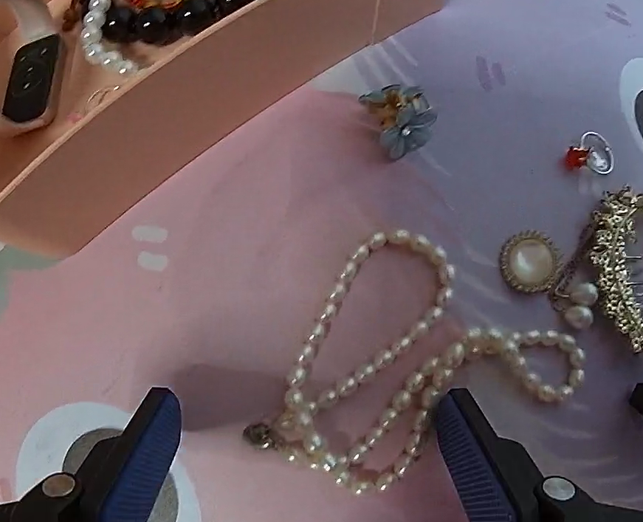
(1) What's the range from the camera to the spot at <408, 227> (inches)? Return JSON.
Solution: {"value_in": 5.3}
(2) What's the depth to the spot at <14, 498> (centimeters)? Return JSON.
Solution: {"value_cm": 11.5}
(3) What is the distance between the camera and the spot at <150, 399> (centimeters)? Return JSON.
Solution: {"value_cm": 10.5}
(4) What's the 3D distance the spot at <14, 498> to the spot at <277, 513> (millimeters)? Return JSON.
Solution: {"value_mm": 94}
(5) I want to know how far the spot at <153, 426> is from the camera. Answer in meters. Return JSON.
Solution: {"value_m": 0.095}
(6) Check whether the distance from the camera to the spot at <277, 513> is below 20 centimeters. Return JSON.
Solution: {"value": true}
